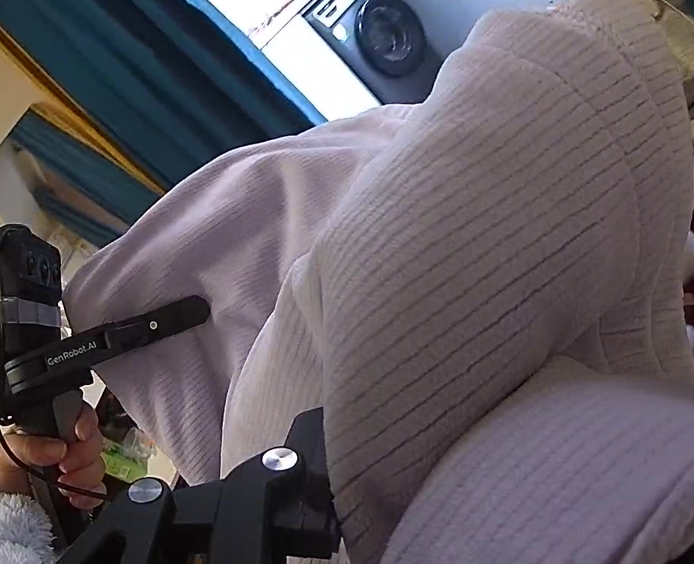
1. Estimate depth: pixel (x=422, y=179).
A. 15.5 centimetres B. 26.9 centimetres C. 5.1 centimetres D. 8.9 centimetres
D.
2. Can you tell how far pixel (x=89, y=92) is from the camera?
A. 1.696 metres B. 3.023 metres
A.
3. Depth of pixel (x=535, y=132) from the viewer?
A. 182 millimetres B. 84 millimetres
B.
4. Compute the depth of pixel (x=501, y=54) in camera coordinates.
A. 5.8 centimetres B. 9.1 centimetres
B.
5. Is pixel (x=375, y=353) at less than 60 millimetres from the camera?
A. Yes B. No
B.
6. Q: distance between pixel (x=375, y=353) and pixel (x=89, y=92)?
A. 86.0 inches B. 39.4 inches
A.
